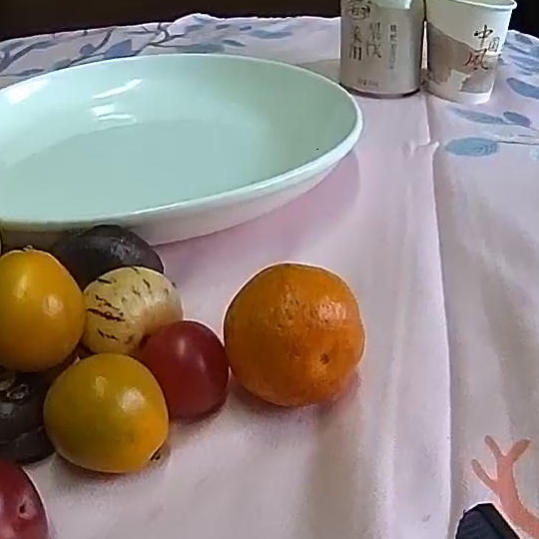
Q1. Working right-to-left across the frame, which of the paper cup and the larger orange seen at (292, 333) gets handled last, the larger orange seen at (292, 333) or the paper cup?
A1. The larger orange

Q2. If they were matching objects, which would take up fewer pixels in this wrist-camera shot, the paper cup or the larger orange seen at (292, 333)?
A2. The paper cup

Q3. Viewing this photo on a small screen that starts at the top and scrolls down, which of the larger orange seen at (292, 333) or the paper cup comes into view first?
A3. The paper cup

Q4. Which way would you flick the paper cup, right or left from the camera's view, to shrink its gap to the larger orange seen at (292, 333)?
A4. Left

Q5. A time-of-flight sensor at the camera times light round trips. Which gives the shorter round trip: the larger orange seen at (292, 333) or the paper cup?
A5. The larger orange

